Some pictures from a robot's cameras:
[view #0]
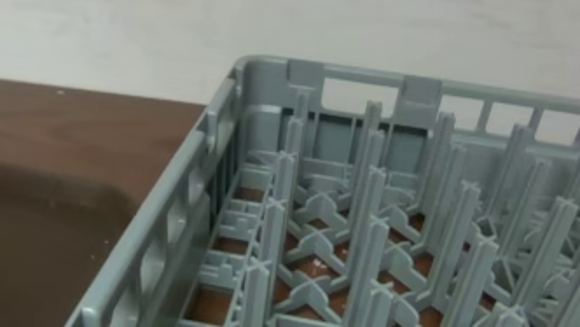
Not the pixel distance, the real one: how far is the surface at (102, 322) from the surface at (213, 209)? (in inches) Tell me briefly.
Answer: Just about 7.6 inches.
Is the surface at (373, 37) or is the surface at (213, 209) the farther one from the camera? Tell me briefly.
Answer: The more distant is the surface at (373, 37).
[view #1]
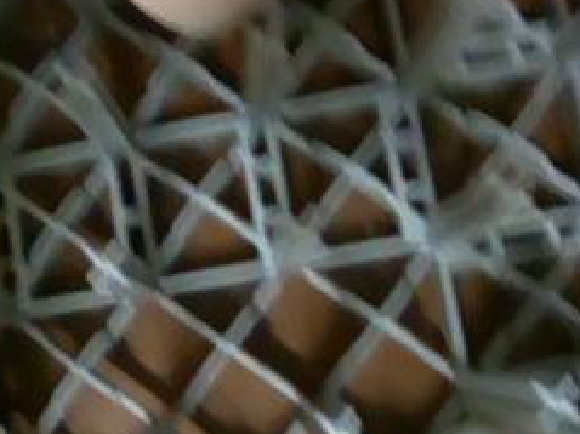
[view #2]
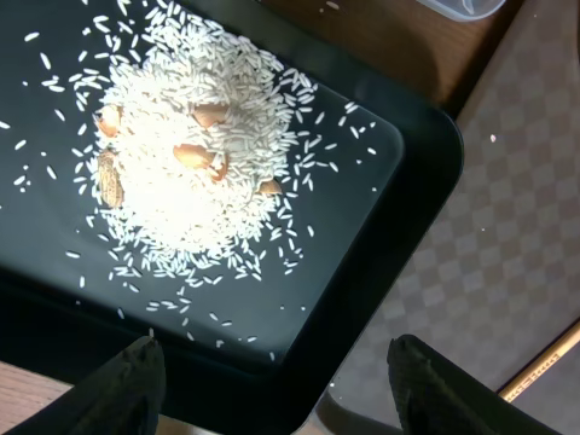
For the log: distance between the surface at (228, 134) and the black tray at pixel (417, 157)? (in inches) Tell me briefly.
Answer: Around 3.7 inches, point to point.
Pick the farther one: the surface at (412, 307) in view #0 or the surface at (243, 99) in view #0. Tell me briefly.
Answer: That would be the surface at (243, 99) in view #0.
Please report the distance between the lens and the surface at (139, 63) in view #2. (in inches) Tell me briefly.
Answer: Depth: 6.9 inches.
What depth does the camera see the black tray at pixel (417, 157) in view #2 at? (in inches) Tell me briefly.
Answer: Roughly 7.9 inches from the viewpoint.
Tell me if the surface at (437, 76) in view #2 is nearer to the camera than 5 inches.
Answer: no
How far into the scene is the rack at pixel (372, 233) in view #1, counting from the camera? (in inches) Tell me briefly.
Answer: It's roughly 11.6 inches from the lens.
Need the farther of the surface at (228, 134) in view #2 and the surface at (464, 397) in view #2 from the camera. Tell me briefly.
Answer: That's the surface at (228, 134) in view #2.
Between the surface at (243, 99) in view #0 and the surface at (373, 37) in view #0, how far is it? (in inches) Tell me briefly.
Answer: Around 7.4 inches.
